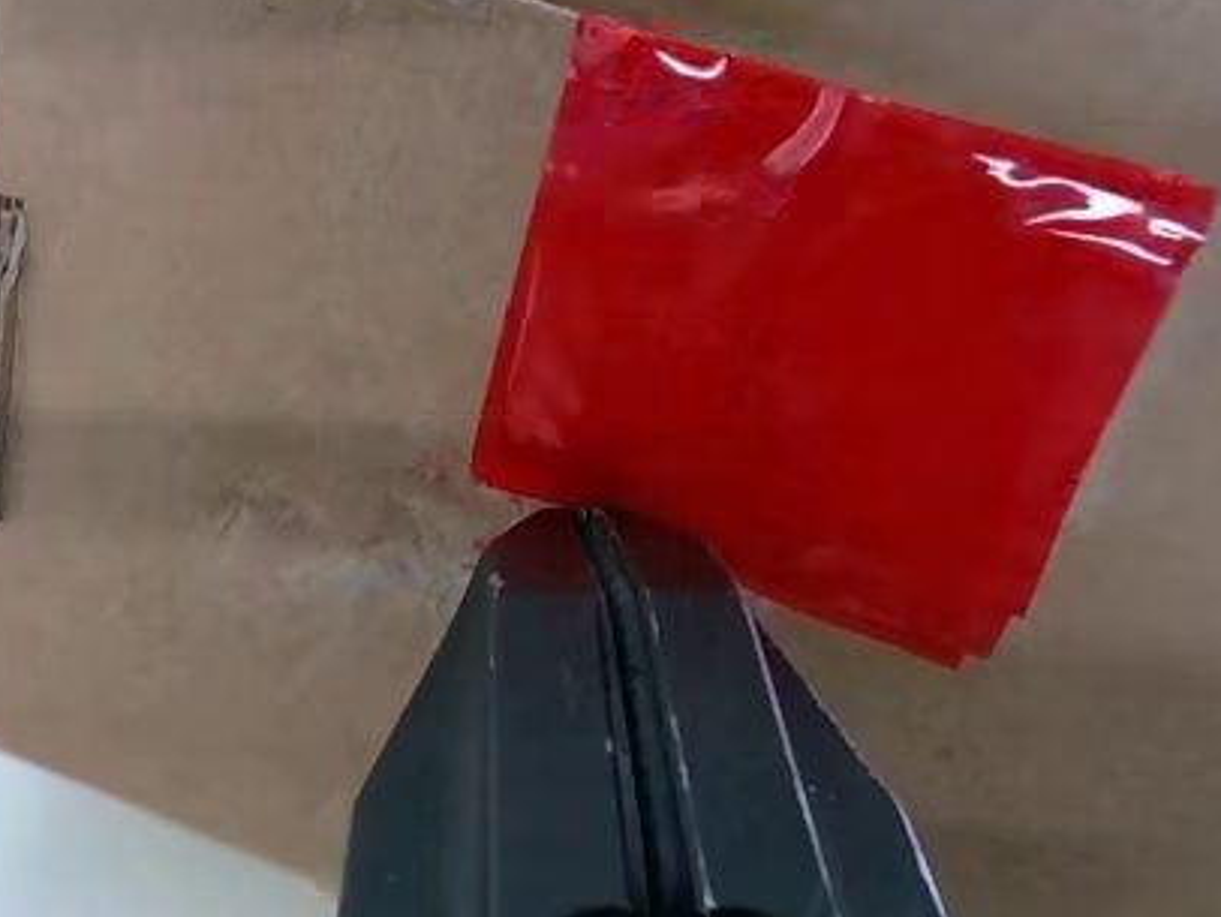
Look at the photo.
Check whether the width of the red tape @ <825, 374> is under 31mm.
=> No
